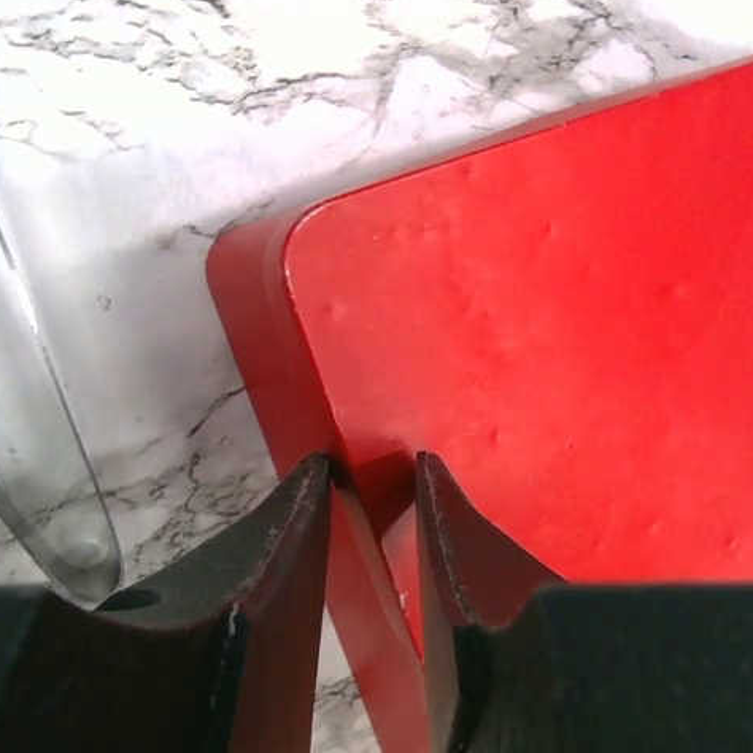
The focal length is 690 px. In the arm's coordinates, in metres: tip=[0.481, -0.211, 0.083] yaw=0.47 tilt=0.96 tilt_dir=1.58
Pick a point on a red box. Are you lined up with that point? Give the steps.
Red box: pixel (644, 308)
Spot straight below the gripper: (371, 466)
Offset right in the image ≈ 0.078 m
Offset up in the image ≈ 0.036 m
Image right, in the arm's axes = (cos(yaw), sin(yaw)) = (cos(0.47), sin(0.47)) = (0.892, 0.453)
Image up, in the arm's axes = (-sin(yaw), cos(yaw)) = (-0.453, 0.892)
Move = offset right × image right + offset up × image up = 0.078 × (0.892, 0.453) + 0.036 × (-0.453, 0.892) = (0.053, 0.067) m
Target = tip + move = (0.481, -0.211) + (0.053, 0.067) = (0.534, -0.144) m
Length of the move = √(0.053² + 0.067²) = 0.085 m
Lined up (within 0.02 m)? 0.085 ≥ 0.02, so no
